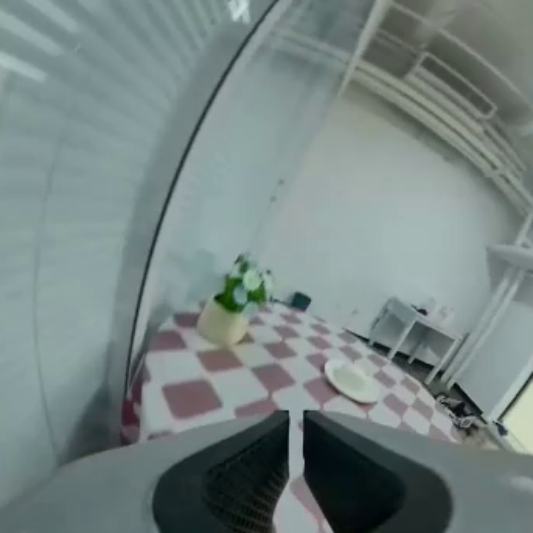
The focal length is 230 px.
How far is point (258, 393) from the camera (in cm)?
39.4
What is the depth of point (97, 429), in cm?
35.2
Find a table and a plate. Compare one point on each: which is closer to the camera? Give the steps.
Table: at (191, 375), depth ≈ 36.3 cm
Plate: at (353, 381), depth ≈ 56.7 cm
Comparison: 36.3 < 56.7
Answer: table
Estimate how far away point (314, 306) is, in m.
2.970
